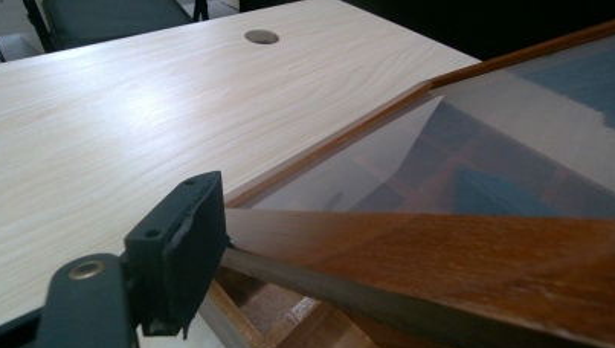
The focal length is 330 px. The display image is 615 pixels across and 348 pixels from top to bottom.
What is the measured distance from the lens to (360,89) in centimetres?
40.5

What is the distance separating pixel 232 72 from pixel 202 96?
63 millimetres

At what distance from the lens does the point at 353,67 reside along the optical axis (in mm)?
444

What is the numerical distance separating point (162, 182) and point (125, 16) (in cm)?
96.2

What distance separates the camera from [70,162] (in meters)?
0.261

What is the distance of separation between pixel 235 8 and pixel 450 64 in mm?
1545

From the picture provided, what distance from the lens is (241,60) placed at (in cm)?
41.6

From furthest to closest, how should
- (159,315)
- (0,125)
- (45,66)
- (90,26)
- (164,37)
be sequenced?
(90,26) → (164,37) → (45,66) → (0,125) → (159,315)

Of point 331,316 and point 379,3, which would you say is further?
point 379,3

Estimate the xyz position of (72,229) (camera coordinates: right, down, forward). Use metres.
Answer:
(-0.158, 0.037, 0.221)

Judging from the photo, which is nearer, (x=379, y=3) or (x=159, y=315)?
(x=159, y=315)

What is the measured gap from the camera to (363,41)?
1.673ft

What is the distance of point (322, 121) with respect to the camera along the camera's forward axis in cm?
34.6

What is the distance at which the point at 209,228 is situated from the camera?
0.277 ft

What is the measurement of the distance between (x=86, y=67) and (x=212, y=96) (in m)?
0.145

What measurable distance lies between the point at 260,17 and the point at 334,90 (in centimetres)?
22.3

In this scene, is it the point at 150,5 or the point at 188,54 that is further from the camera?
the point at 150,5

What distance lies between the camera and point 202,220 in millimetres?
81

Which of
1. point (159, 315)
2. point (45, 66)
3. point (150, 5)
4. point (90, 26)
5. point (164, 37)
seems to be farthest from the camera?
point (150, 5)

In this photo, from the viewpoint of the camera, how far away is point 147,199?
0.247 metres

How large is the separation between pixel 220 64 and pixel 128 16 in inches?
31.41

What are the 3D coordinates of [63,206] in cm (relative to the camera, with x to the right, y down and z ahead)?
(-17.3, 2.3, 23.2)

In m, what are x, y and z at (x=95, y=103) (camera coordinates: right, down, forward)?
(-0.206, -0.069, 0.318)
